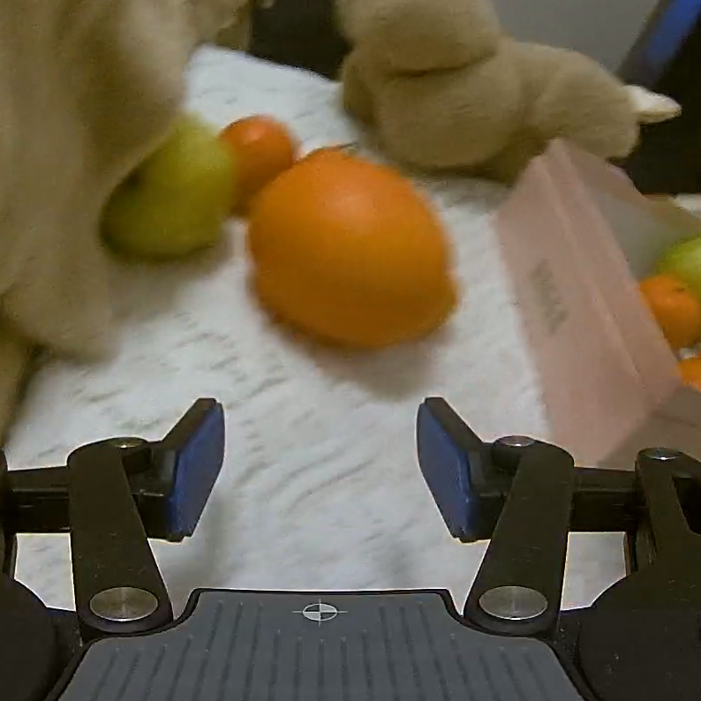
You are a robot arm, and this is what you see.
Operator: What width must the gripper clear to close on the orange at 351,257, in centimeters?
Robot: approximately 7.1cm
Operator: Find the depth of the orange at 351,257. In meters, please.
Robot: approximately 0.225m
